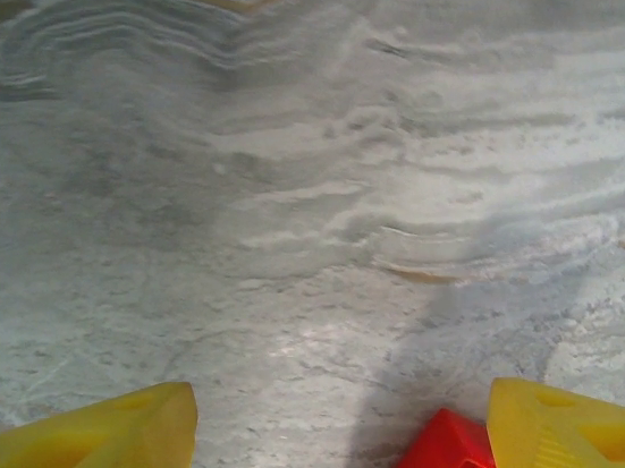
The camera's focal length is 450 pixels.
> Measure how far the surface at (x=349, y=290) and the surface at (x=344, y=303) are from each other. In centimetres, please. Number only.
0.4
> Need the farther of the surface at (x=344, y=303) and the surface at (x=75, y=426) from the camera.
surface at (x=344, y=303)
> What's the distance from my viewpoint to the surface at (x=219, y=139) (centimetres)? Number only.
10.7
> camera to the surface at (x=349, y=290) distance pls
In centimetres, please. Number only.
11.8
> What distance separates the surface at (x=75, y=426) from the surface at (x=127, y=347) (centimetres)? Number only.
4.9
> The surface at (x=526, y=201) is how far from the camera (centimetres)? Number only.
11.3
> Checking: how far is the surface at (x=487, y=151) from my camera right now (centimetres)? Number only.
11.0
> How far are the surface at (x=487, y=151) and the surface at (x=219, y=139) from each other (centimetres)? Number only.
6.6
